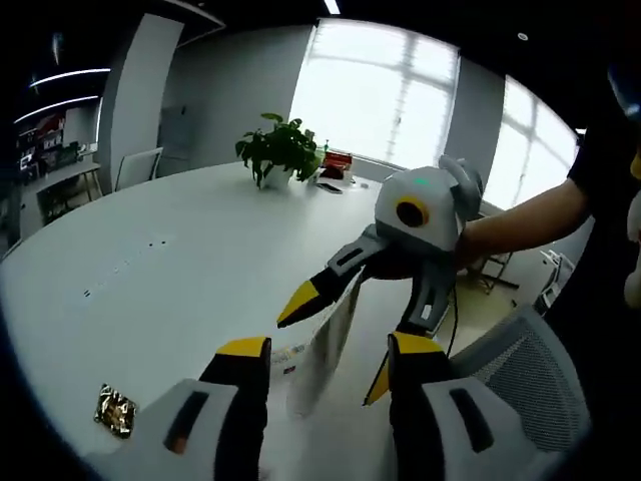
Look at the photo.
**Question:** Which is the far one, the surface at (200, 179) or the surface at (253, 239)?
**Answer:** The surface at (200, 179) is further away.

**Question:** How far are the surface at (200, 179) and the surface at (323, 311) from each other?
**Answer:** Best guess: 0.90 meters.

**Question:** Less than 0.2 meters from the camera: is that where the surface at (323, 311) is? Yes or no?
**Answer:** no

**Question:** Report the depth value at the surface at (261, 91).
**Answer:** It's about 2.02 meters away.

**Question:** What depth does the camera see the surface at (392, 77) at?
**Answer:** It's 1.77 meters away.

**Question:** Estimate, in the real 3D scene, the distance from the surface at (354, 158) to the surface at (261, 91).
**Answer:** It comes to 1.42 meters.

